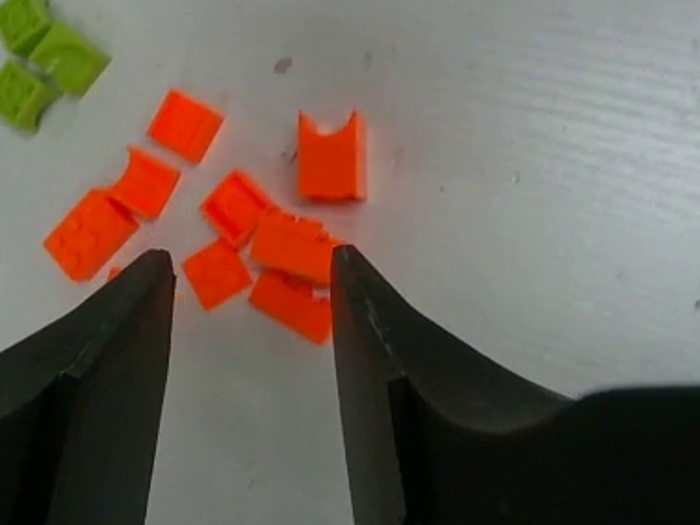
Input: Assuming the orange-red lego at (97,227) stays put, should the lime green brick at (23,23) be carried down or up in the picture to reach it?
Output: down
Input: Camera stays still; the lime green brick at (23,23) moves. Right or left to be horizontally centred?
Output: right
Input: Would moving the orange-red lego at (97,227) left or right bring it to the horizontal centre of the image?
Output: right
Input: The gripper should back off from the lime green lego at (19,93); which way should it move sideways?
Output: right
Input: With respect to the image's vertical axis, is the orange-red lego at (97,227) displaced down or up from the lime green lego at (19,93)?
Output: down
